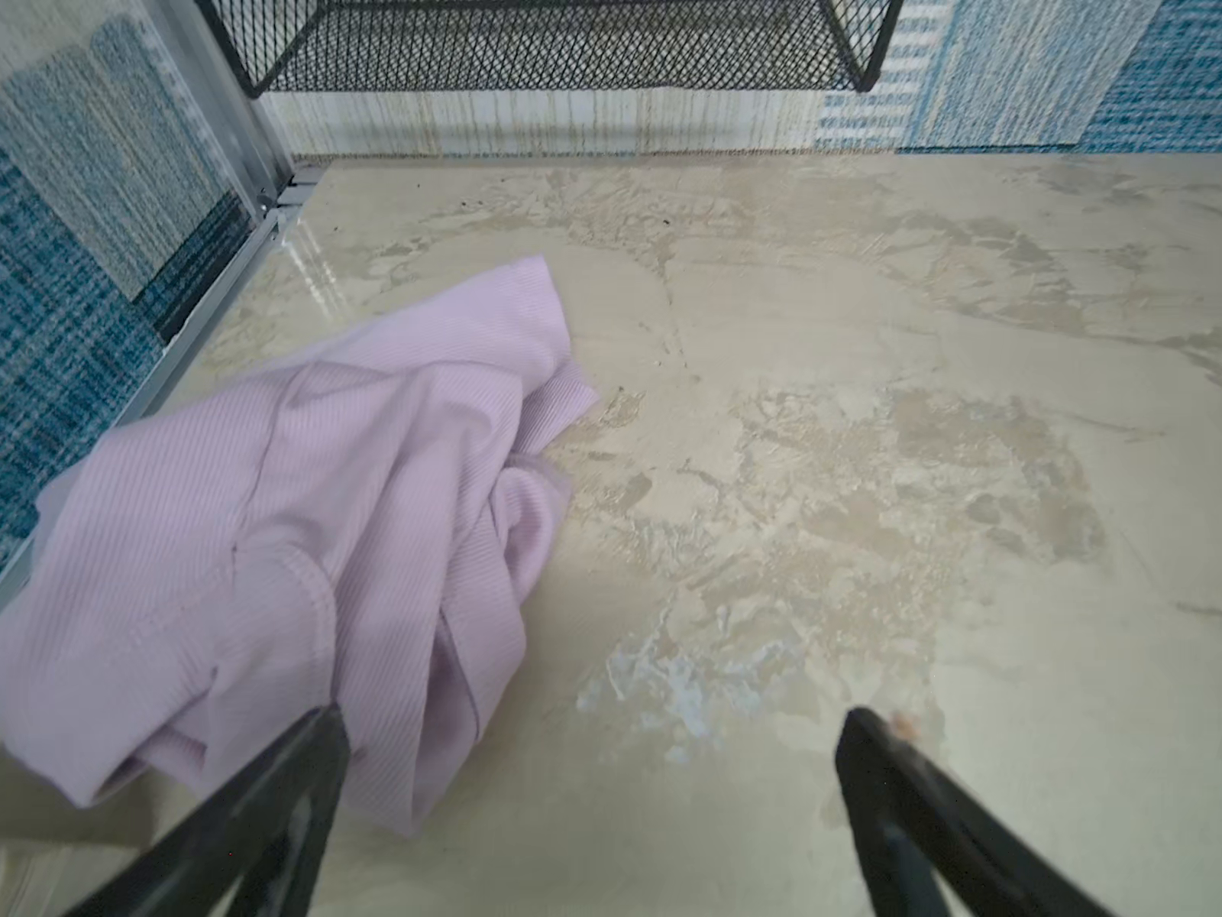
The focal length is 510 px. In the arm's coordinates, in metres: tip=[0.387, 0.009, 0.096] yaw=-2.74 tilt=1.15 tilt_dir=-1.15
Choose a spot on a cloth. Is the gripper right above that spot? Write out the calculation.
Cloth: at (293, 542)
Spot straight below the gripper: (597, 803)
Gap right in the picture ≈ -0.075 m
Gap up in the picture ≈ 0.046 m
Picture right, in the arm's axes = (cos(yaw), sin(yaw)) = (cos(-2.74), sin(-2.74)) = (-0.920, -0.391)
Picture up, in the arm's axes = (-sin(yaw), cos(yaw)) = (0.391, -0.920)
Move = gap right * picture right + gap up * picture up = -0.075 * (-0.920, -0.391) + 0.046 * (0.391, -0.920) = (0.087, -0.013) m
Target = tip + move = (0.387, 0.009) + (0.087, -0.013) = (0.474, -0.004) m
Distance to move = sqrt(0.087^2 + (-0.013)^2) = 0.088 m
Lined up (within 0.02 m)? 0.088 >= 0.02, so no
